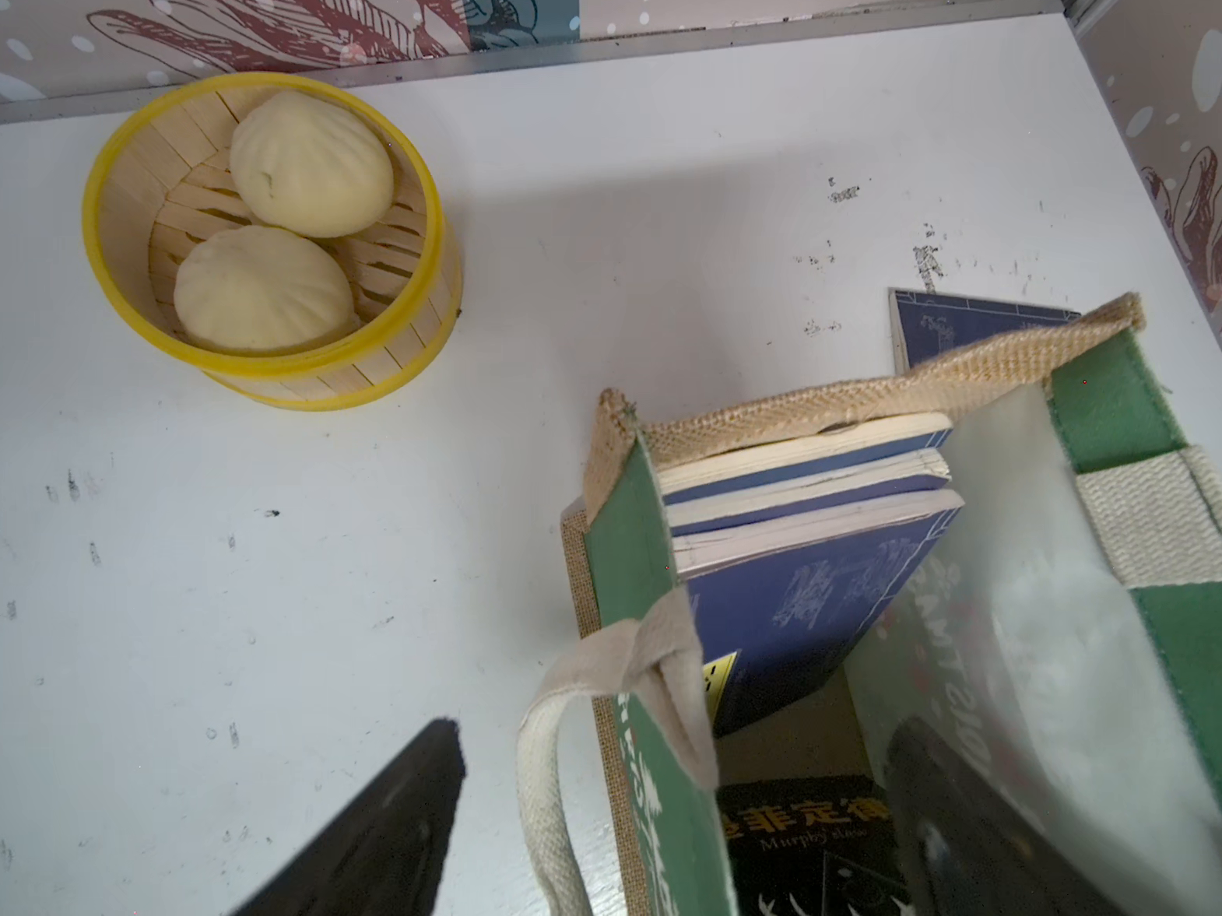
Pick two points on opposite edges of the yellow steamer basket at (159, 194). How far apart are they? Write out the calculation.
Physical span: about 16.2 cm
Edges: (204, 371), (355, 97)
Span in pixels = sqrt((355 - 204)^2 + (371 - 97)^2) = 313 px
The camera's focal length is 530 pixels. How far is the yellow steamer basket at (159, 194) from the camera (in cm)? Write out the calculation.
Distance = focal length * physical span / span in pixels = 530 * 16.2 / 313 = 27.4 cm
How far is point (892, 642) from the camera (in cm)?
30.1
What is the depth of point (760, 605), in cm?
21.7
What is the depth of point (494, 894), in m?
0.288
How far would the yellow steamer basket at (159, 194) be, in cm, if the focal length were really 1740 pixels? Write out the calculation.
Distance = focal length * physical span / span in pixels = 1740 * 16.2 / 313 = 90.1 cm
